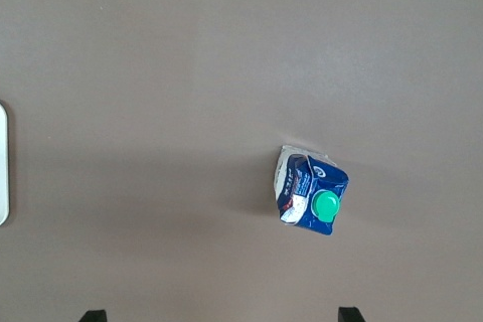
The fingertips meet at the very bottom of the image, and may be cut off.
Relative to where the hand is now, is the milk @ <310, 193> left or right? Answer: For the milk @ <310, 193>, it's right.
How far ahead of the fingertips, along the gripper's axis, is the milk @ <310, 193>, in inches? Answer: Estimated 11.0 in.
